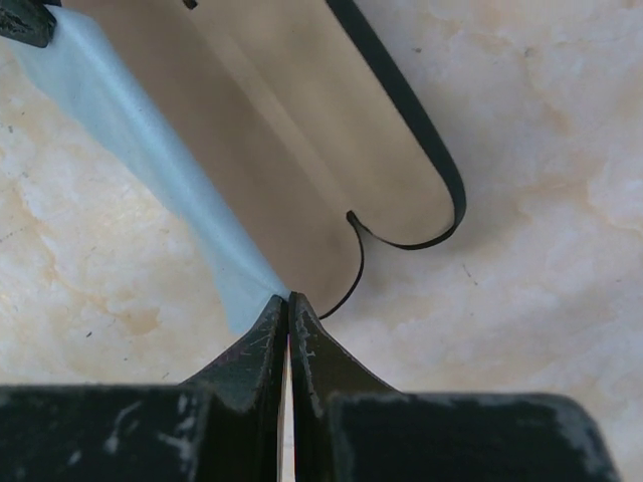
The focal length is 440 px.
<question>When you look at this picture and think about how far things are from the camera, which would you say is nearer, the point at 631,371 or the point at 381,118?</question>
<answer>the point at 381,118</answer>
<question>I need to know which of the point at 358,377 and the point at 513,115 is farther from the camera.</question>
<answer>the point at 513,115</answer>
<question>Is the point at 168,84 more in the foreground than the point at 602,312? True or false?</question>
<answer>true</answer>
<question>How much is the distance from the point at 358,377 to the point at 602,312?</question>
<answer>~18.2 cm</answer>
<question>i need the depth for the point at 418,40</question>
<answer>~19.0 cm</answer>
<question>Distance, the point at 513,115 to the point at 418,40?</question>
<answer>~5.4 cm</answer>
